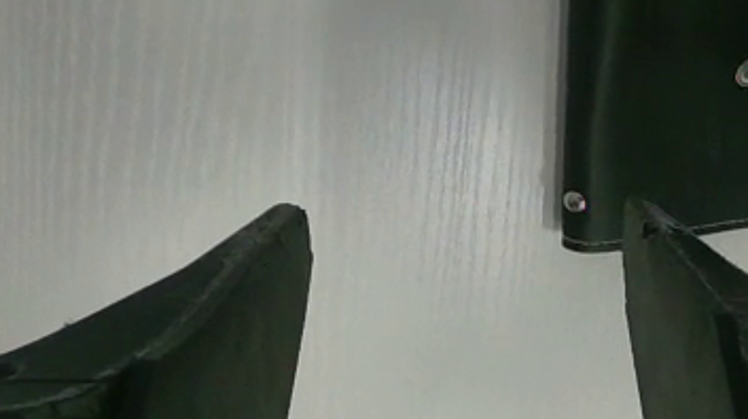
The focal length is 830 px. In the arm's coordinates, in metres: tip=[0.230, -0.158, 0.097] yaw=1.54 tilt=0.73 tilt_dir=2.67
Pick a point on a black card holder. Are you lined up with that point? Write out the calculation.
Black card holder: at (670, 26)
Where the gripper would land, going straight down: (359, 126)
Gap right in the image ≈ 0.084 m
Gap up in the image ≈ 0.025 m
Image right, in the arm's axes = (cos(yaw), sin(yaw)) = (cos(1.54), sin(1.54)) = (0.031, 1.000)
Image up, in the arm's axes = (-sin(yaw), cos(yaw)) = (-1.000, 0.031)
Move = gap right * image right + gap up * image up = 0.084 * (0.031, 1.000) + 0.025 * (-1.000, 0.031) = (-0.022, 0.085) m
Target = tip + move = (0.230, -0.158) + (-0.022, 0.085) = (0.208, -0.073) m
Length of the move = sqrt((-0.022)^2 + 0.085^2) = 0.088 m
Lined up (within 0.02 m)? 0.088 >= 0.02, so no
